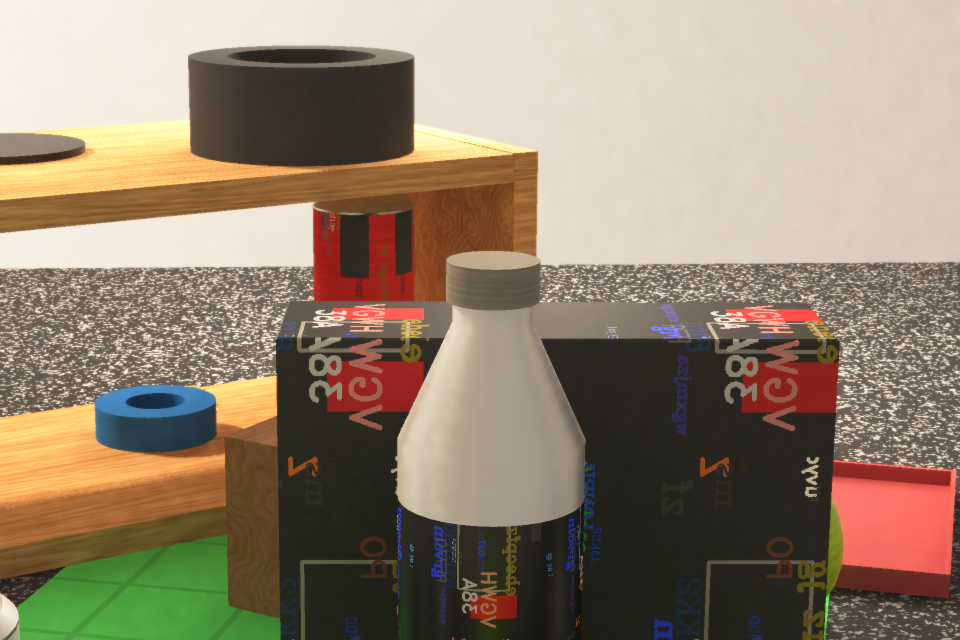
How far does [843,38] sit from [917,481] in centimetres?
355.6

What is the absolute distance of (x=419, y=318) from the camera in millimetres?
704

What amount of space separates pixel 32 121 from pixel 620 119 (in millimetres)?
1316

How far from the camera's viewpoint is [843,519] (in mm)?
956

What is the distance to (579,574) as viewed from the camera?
628mm

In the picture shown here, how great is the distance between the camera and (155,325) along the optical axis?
1.360 meters

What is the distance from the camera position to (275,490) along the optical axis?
81.9 centimetres

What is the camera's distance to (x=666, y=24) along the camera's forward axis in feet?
13.557

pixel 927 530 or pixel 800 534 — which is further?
pixel 927 530

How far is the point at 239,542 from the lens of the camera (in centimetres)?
83.5

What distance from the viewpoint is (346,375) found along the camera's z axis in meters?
0.677

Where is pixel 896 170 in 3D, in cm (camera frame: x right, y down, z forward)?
(99.9, -35.9, 462.3)

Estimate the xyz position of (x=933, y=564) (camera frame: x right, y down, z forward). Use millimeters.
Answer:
(211, 114, 895)

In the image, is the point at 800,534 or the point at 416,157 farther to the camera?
the point at 416,157

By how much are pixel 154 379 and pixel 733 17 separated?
10.467 feet

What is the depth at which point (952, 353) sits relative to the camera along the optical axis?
1.302m

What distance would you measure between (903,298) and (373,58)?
630mm

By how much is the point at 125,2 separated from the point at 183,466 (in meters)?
2.557

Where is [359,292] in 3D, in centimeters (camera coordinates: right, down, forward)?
(-6.2, -1.4, 98.8)

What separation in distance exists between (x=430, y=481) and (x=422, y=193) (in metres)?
0.475
